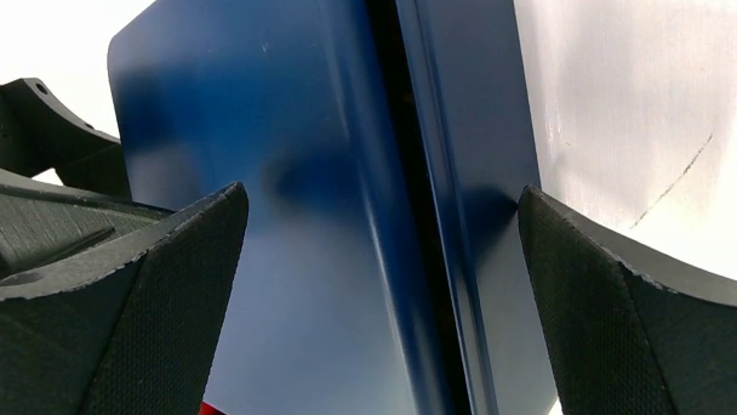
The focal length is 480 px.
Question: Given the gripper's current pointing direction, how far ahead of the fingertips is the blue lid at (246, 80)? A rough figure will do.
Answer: 22 mm.

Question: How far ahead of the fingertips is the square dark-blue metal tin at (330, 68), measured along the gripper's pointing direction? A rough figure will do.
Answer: 6 mm.

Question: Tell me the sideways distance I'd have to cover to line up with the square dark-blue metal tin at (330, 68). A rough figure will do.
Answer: Left 12 mm.

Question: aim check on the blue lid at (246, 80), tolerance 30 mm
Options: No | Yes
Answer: No

